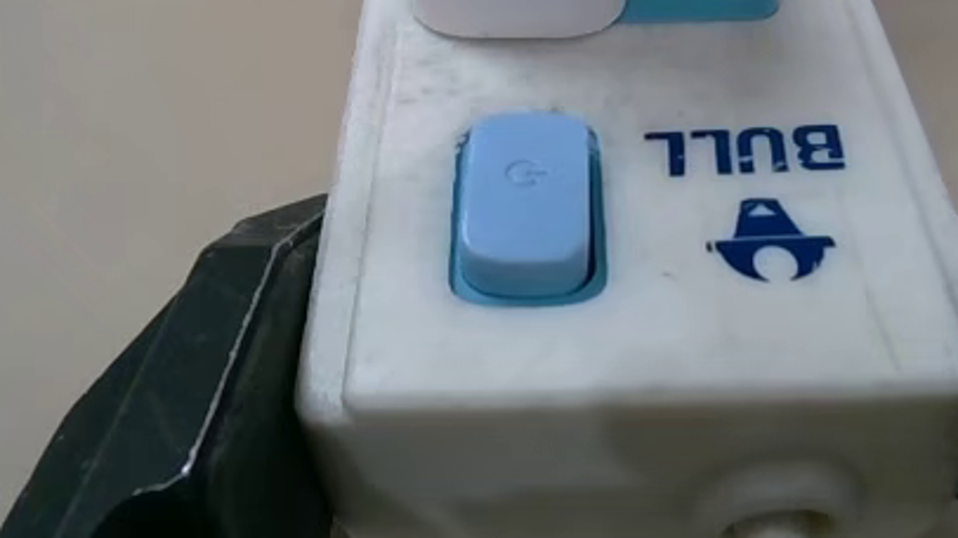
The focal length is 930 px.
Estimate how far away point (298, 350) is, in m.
0.073
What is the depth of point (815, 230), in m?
0.078
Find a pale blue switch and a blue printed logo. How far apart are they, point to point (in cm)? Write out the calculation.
Pale blue switch: at (525, 166), depth ≈ 8.0 cm
Blue printed logo: at (765, 225), depth ≈ 7.9 cm
Difference in the image plane ≈ 2.1 cm
Depth difference = 8.0 − 7.9 = 0.1 cm
Total distance = √(difference in the image plane² + depth difference²) = √(2.1² + 0.1²) = 2.1 cm
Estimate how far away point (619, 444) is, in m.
0.071
